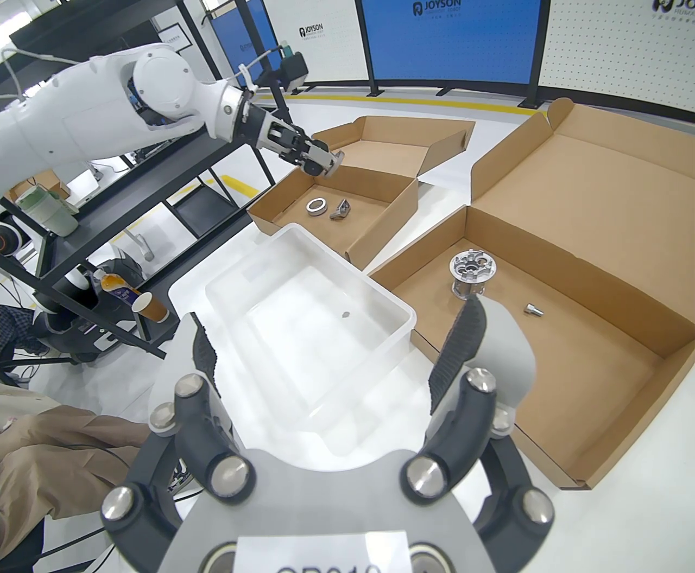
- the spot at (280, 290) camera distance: 50.6 cm.
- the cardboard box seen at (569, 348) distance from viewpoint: 30.8 cm.
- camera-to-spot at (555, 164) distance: 37.9 cm.
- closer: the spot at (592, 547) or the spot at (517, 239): The spot at (592, 547).
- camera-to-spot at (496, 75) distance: 158.9 cm.
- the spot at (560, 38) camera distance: 122.8 cm.
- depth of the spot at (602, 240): 30.4 cm.
